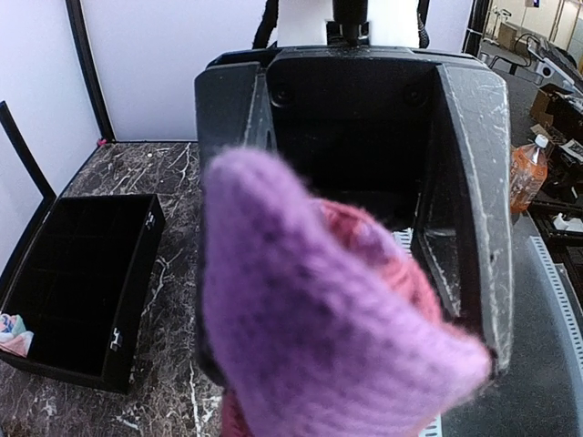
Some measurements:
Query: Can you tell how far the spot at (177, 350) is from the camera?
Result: About 42.6 centimetres
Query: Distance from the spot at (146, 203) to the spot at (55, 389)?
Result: About 37.2 centimetres
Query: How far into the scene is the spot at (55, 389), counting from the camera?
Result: About 35.3 centimetres
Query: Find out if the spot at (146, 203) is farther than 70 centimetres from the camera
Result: No
